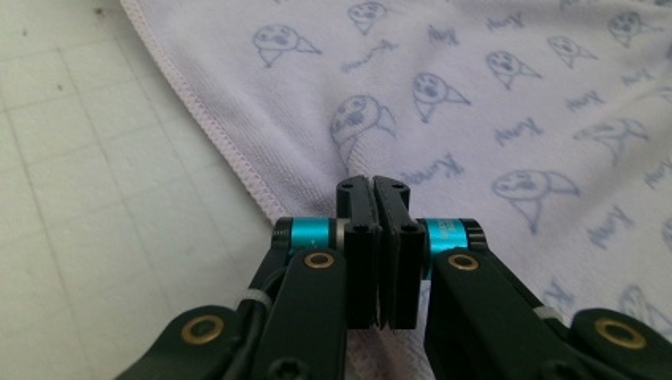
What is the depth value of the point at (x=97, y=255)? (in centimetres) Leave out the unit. 9.3
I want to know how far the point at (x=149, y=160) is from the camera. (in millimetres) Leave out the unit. 110
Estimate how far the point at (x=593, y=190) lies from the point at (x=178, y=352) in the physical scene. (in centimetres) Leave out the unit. 16.4
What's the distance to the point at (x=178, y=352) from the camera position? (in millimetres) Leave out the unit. 51
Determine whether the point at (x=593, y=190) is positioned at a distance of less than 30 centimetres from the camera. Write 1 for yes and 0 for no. 1
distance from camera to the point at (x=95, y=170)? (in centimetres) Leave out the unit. 10.5
